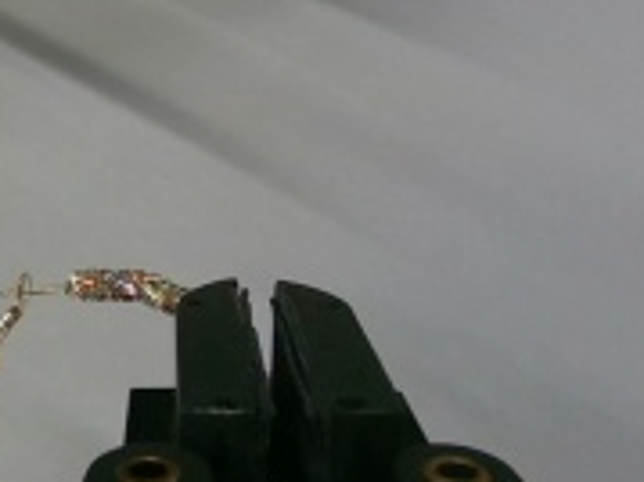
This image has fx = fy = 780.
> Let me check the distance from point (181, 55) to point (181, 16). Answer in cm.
1.8 cm.
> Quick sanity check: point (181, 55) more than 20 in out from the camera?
No.
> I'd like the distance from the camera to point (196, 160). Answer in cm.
21.0 cm.
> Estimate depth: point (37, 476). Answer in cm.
15.7 cm.
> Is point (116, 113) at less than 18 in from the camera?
Yes.
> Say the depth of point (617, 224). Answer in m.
0.206 m.
